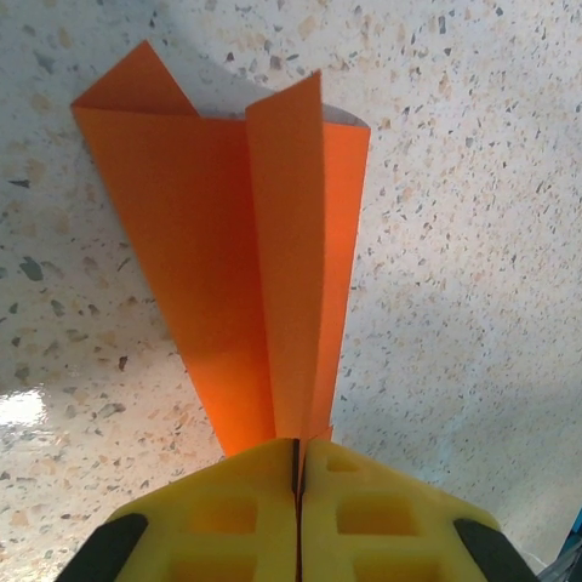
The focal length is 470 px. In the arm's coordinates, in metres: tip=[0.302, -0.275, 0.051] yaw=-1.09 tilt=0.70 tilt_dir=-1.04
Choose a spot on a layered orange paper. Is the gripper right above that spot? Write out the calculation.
Layered orange paper: pixel (238, 209)
Going straight down, the gripper lands at: (204, 377)
Error right in the picture ≈ 0.013 m
Error up in the picture ≈ 0.042 m
Picture right, in the arm's axes = (cos(yaw), sin(yaw)) = (cos(-1.09), sin(-1.09)) = (0.462, -0.887)
Picture up, in the arm's axes = (-sin(yaw), cos(yaw)) = (0.887, 0.462)
Move = error right × picture right + error up × picture up = 0.013 × (0.462, -0.887) + 0.042 × (0.887, 0.462) = (0.043, 0.008) m
Target = tip + move = (0.302, -0.275) + (0.043, 0.008) = (0.345, -0.267) m
Distance to move = √(0.043² + 0.008²) = 0.044 m
Lined up (within 0.02 m)? 0.044 ≥ 0.02, so no
